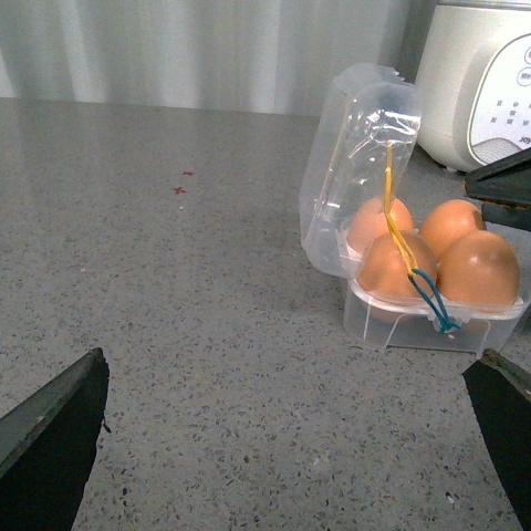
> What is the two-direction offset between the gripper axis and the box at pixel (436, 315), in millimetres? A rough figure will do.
right by 87 and down by 62
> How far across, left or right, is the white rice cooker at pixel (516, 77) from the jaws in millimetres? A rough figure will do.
right by 247
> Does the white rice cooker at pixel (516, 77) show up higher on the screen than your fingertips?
yes
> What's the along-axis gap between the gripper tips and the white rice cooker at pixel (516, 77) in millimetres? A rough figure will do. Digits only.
374
